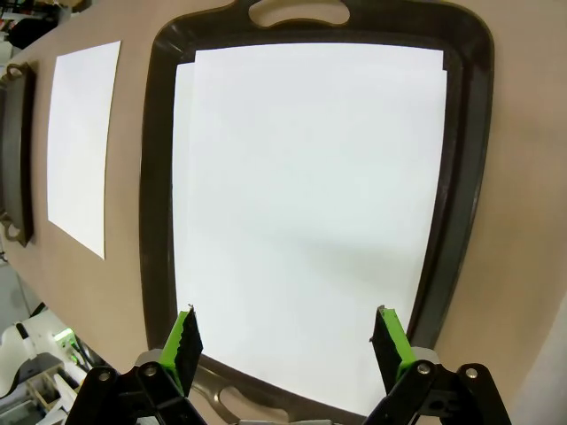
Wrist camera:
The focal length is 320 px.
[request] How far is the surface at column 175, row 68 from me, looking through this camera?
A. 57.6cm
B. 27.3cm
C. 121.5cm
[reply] B.
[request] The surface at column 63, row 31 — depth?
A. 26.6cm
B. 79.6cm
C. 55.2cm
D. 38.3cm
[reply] D.
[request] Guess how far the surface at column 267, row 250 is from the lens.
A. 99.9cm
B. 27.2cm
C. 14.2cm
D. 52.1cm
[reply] B.
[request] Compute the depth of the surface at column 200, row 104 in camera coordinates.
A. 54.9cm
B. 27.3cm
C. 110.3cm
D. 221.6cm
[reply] B.
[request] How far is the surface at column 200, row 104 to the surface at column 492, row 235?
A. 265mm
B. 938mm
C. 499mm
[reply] A.
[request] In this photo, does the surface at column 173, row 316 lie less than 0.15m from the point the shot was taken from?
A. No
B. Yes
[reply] A.
